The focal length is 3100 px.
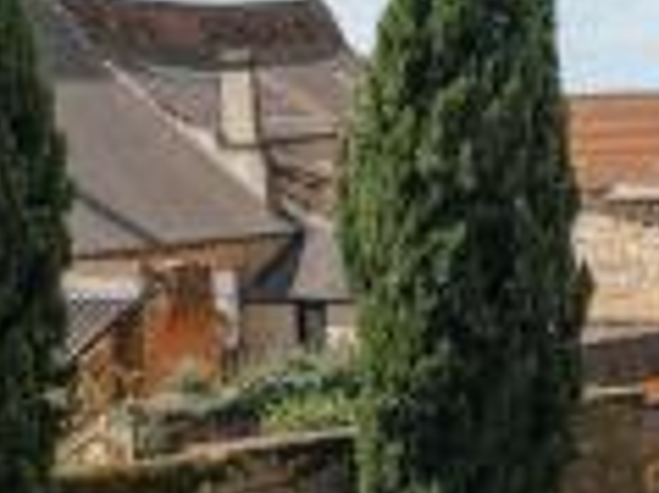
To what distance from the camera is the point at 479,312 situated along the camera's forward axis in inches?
860

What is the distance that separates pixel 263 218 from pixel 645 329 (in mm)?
17888

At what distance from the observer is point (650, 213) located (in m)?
34.9

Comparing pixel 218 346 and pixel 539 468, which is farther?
pixel 218 346

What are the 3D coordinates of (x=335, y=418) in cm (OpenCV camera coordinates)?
(5, 138, 2498)

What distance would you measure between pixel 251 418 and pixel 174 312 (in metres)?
10.5

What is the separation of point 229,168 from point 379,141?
2765 centimetres

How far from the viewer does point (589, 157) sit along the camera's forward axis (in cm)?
5363

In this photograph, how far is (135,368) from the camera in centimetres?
3396

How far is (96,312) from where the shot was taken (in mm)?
34644

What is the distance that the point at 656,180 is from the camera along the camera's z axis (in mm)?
51514

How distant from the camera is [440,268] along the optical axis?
2174cm

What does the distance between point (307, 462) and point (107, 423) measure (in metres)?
4.47

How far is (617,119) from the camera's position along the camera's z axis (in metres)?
54.6

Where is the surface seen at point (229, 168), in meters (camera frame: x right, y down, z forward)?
(-1.56, -1.23, 49.59)

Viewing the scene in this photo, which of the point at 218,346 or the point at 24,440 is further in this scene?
the point at 218,346

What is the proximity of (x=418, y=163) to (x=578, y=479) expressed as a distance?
397 centimetres

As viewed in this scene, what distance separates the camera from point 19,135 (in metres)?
19.9

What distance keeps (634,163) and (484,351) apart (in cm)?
3129

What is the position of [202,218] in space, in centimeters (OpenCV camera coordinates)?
(-191, -42, 4754)
